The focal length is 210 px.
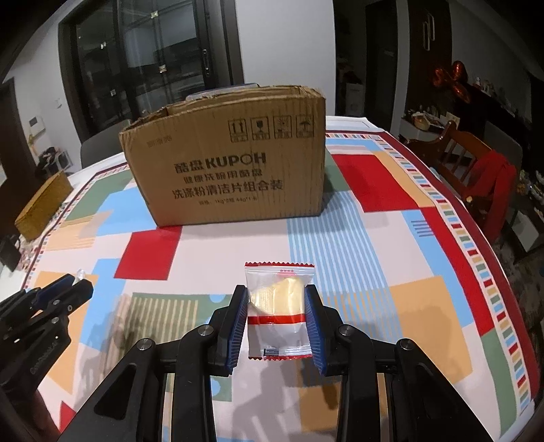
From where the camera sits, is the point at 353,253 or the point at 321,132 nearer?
the point at 321,132

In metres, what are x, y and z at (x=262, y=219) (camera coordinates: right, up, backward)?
(-0.016, 0.019, -0.272)

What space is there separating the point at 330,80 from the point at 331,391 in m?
1.497

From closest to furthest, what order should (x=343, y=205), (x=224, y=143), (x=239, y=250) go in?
1. (x=224, y=143)
2. (x=239, y=250)
3. (x=343, y=205)

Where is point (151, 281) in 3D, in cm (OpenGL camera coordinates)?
(-14.9, -5.7, -21.7)

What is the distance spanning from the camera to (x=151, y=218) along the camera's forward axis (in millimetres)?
299

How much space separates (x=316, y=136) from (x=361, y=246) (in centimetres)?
13.4

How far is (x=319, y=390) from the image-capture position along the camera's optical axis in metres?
0.133

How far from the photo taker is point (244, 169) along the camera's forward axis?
21.4 centimetres

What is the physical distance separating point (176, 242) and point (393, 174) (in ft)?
1.248

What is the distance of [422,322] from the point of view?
158mm

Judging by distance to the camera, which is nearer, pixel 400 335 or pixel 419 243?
pixel 400 335

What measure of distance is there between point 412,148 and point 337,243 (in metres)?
0.620

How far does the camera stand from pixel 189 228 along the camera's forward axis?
0.896ft

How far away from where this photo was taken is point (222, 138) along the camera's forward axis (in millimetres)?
187

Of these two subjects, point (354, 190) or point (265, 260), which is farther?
point (354, 190)

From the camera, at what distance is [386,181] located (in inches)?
12.65

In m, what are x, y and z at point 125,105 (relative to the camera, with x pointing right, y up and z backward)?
(-1.232, 1.057, -1.144)

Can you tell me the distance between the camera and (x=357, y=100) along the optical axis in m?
2.712

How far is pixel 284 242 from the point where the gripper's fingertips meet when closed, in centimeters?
12.0

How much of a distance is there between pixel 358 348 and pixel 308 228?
7.95 inches

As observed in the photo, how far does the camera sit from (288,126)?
0.590 ft

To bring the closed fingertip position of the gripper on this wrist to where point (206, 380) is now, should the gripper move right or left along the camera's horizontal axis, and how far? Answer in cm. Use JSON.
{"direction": "left", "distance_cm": 2.3}

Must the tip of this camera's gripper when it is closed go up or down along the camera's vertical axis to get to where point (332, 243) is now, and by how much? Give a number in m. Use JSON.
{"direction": "up", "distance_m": 0.026}

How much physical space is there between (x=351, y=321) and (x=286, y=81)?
138.8 centimetres

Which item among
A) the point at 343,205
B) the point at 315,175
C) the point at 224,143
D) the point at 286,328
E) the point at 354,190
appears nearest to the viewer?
the point at 286,328

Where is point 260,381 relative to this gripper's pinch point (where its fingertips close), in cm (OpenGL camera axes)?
(-1.3, -8.6, -1.4)
